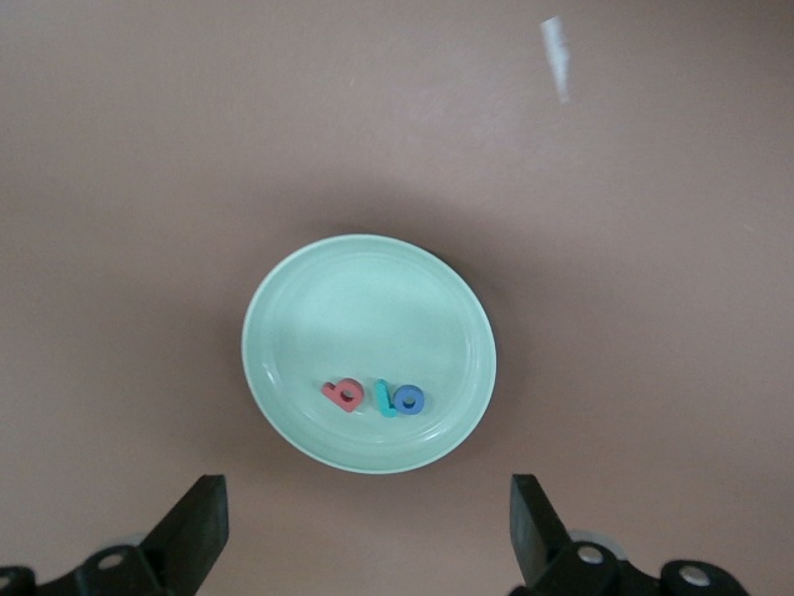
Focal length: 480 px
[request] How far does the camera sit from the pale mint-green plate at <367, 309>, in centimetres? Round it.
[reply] Depth: 38 centimetres.
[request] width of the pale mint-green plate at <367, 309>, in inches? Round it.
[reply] 8 inches wide.
